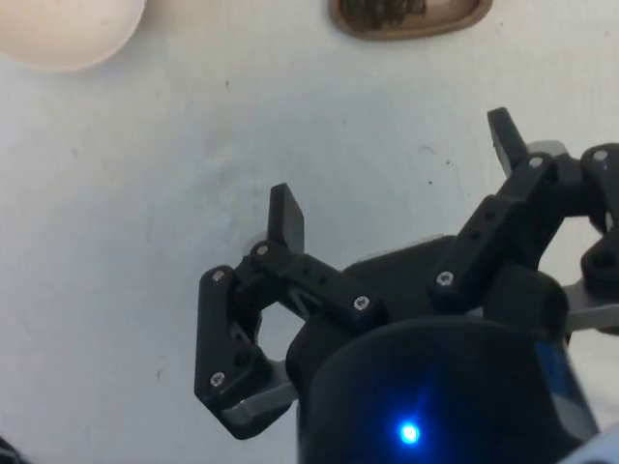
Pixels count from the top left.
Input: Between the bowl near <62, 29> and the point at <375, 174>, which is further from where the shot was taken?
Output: The point at <375, 174> is further.
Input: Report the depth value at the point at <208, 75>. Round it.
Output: It's roughly 39 centimetres from the lens.
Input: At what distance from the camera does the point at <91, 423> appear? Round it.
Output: Approximately 64 centimetres.
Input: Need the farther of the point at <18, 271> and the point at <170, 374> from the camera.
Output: The point at <170, 374> is deeper.
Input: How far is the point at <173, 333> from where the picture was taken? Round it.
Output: 55 centimetres, roughly.
